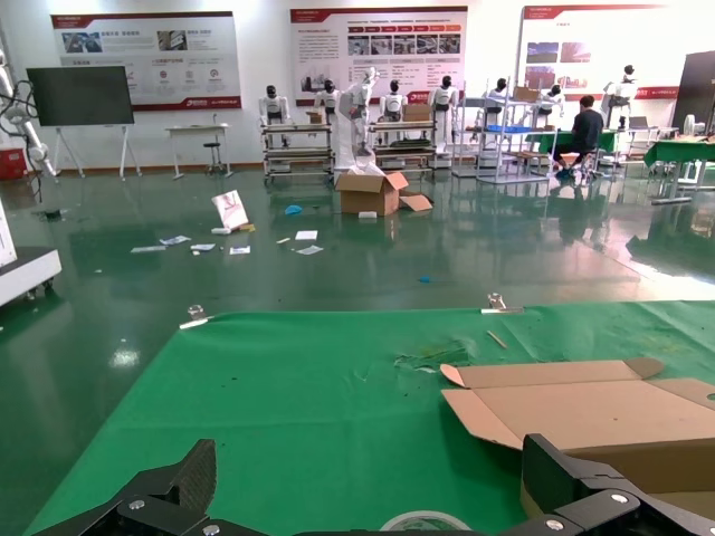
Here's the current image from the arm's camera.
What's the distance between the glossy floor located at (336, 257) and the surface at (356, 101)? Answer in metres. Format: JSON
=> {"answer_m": 1.900}
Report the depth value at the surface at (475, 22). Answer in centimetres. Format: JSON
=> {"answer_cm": 570.6}
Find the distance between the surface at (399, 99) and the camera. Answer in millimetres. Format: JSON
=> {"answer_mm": 5398}
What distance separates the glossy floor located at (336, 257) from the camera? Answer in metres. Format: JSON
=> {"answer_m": 3.253}
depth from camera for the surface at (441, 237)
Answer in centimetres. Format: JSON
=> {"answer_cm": 360.7}
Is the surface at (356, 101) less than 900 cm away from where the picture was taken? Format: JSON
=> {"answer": true}
